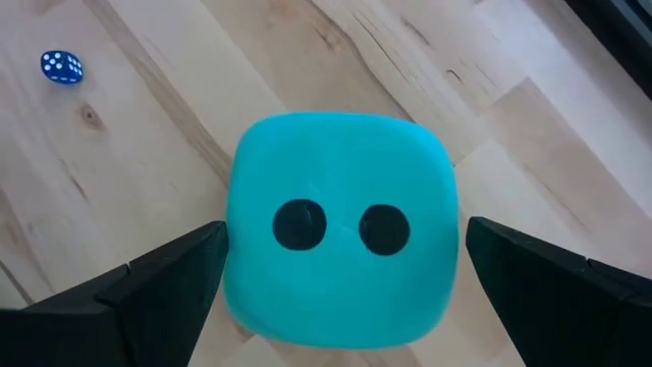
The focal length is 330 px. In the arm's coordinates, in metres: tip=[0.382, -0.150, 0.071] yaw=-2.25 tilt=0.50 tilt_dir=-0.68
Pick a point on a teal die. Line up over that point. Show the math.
Teal die: pixel (342, 213)
Where the gripper would land: (355, 237)
Offset right in the picture ≈ -0.004 m
Offset up in the picture ≈ 0.008 m
Picture right, in the arm's axes = (cos(yaw), sin(yaw)) = (cos(-2.25), sin(-2.25)) = (-0.628, -0.778)
Picture up, in the arm's axes = (-sin(yaw), cos(yaw)) = (0.778, -0.628)
Move = offset right × picture right + offset up × picture up = -0.004 × (-0.628, -0.778) + 0.008 × (0.778, -0.628) = (0.009, -0.002) m
Goal = tip + move = (0.382, -0.150) + (0.009, -0.002) = (0.391, -0.152) m
Distance to move = √(0.009² + (-0.002)²) = 0.009 m
Lined up before the move (within 0.02 m)? 0.009 < 0.02, so yes
